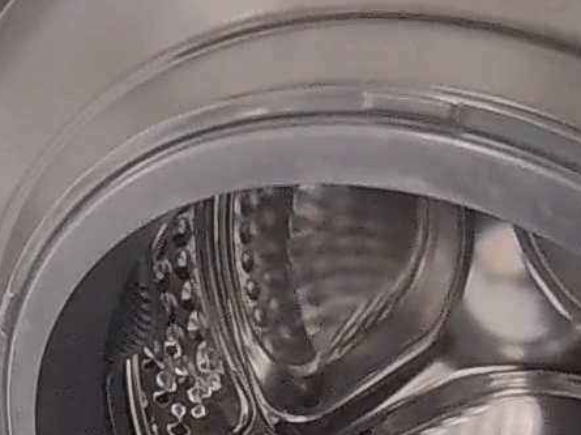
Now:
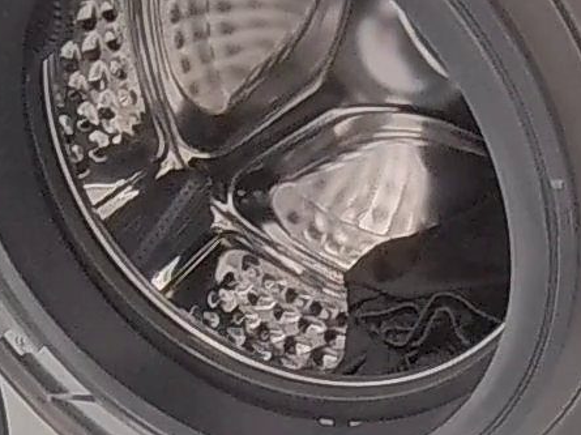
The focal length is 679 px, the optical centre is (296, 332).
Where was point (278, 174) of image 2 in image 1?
out of view
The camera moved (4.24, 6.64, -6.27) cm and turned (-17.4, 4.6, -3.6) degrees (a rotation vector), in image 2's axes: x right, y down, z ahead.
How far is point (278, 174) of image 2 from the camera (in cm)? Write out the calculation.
Match in image 1: out of view, so can't triangulate
Depth ~ 61.4 cm
